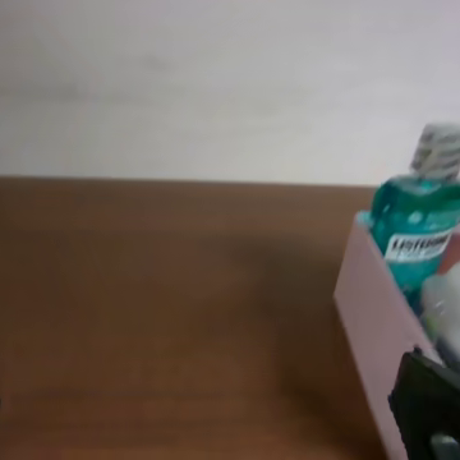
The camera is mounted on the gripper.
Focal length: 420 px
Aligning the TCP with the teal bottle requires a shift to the right.
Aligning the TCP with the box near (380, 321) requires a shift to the right.
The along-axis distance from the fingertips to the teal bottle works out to 21.4 cm.
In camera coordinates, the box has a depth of 29.8 cm.
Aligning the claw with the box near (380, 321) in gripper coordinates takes 13.2 cm right and 11.7 cm down.
